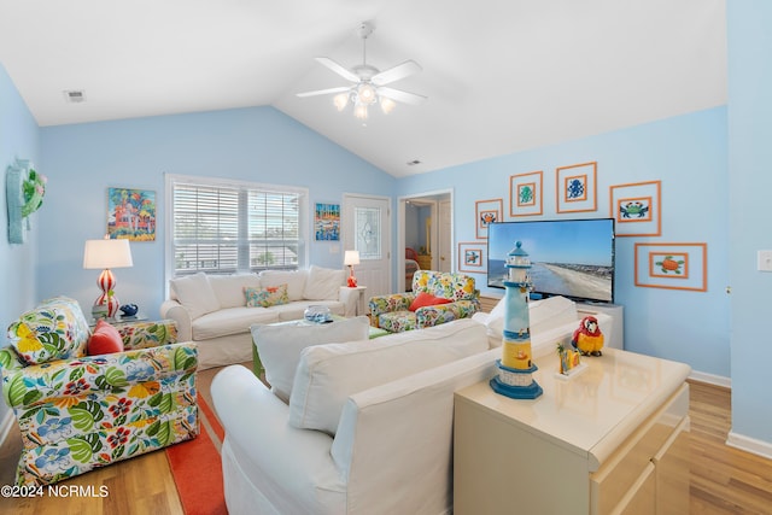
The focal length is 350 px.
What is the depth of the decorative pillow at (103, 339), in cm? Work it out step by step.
Opposite edges: (87, 344), (123, 344)
True size ≈ 21.3 cm
Apparent size = 123 − 87 = 36 px
Depth = focal length × true size ÷ apparent size = 350 × 21.3 ÷ 36 = 207.1 cm
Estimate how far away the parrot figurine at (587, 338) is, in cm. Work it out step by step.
Opposite edges: (587, 315), (587, 356)
True size ≈ 18.4 cm
Apparent size = 356 − 315 = 41 px
Depth = focal length × true size ÷ apparent size = 350 × 18.4 ÷ 41 = 157.1 cm
